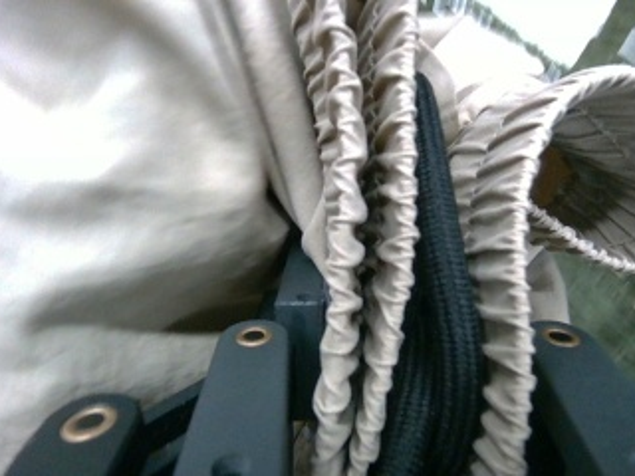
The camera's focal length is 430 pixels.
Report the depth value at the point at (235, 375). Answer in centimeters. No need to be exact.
6 centimeters
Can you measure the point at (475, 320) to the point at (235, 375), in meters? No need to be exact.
0.04 meters
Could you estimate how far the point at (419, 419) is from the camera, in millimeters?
70 millimeters
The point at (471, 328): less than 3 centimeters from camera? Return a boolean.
false
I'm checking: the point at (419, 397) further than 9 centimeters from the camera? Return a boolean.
false
